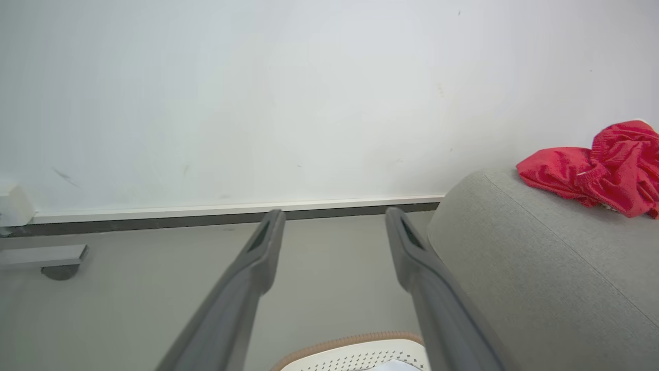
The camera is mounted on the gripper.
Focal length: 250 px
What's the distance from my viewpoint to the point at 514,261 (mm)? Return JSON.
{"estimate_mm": 447}
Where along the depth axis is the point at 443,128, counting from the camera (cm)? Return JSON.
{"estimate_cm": 73.9}
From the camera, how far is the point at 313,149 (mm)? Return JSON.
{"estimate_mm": 677}
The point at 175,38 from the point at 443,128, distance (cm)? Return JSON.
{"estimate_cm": 69.2}
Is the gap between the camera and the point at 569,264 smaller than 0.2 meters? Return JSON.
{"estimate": false}
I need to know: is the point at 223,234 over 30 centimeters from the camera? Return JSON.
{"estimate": true}
